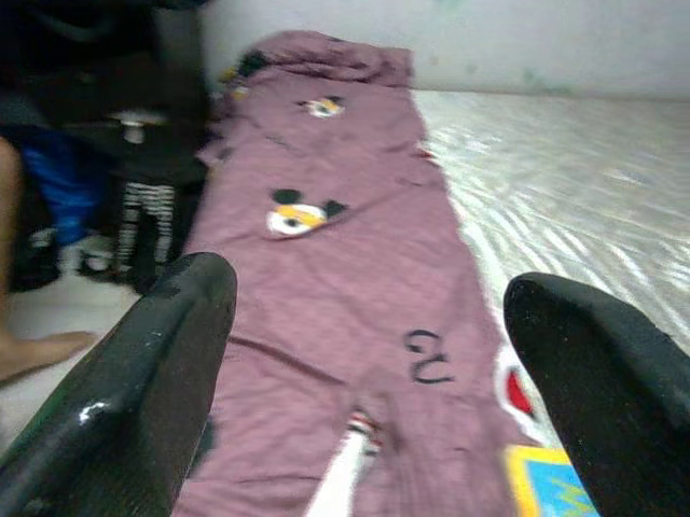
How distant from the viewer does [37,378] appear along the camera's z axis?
913 mm

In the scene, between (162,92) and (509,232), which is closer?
(509,232)

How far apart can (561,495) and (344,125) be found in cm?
83.4

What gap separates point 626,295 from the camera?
63.0 centimetres

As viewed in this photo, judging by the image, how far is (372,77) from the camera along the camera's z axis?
1.230m

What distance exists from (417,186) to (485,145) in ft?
1.093

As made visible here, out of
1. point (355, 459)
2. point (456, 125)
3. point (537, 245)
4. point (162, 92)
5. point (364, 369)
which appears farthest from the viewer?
point (456, 125)

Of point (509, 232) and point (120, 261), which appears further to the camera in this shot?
point (120, 261)

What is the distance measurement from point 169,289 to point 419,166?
2.757ft

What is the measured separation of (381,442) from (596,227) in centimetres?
61.1

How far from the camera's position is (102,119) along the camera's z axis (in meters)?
0.998

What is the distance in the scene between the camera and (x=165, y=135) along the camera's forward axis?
3.454ft

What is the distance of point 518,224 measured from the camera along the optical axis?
76.5cm

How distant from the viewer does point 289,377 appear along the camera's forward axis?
0.460 meters

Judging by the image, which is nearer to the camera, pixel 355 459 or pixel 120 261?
pixel 355 459

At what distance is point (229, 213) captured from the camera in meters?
0.724

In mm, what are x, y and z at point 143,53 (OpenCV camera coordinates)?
(-430, -431, 916)

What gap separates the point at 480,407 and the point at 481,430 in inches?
1.13

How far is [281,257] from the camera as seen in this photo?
2.061ft

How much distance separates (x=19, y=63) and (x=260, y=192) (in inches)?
23.41

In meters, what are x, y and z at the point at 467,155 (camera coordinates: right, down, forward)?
(0.272, -0.231, 0.986)

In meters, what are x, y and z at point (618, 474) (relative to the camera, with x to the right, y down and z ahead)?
(0.042, 0.033, 0.067)

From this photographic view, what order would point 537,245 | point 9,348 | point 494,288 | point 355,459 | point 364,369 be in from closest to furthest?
point 355,459 → point 364,369 → point 494,288 → point 537,245 → point 9,348
